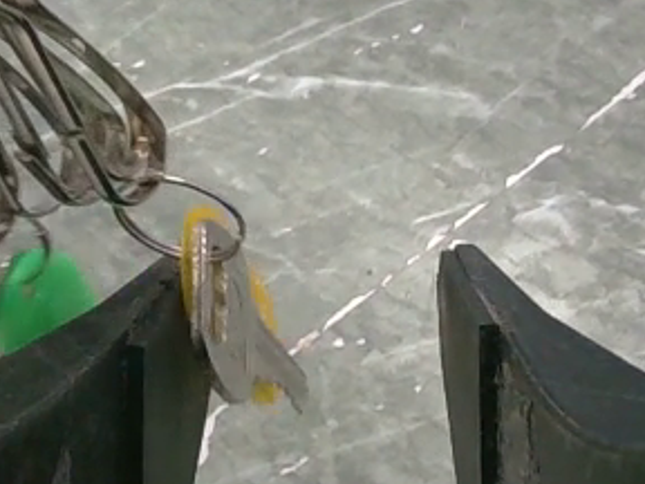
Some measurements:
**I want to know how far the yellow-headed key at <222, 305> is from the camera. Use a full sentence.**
Looking through the camera, the yellow-headed key at <222, 305> is about 5 in away.

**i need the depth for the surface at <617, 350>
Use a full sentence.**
The distance from the camera to the surface at <617, 350> comes out to 12 in.

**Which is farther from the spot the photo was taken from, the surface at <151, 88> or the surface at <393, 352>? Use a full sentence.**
In this photo, of the surface at <151, 88> and the surface at <393, 352>, the more distant one is the surface at <151, 88>.

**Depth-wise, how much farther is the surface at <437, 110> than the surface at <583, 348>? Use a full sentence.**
The additional distance from the camera to the surface at <437, 110>, beyond the surface at <583, 348>, is 11 in.

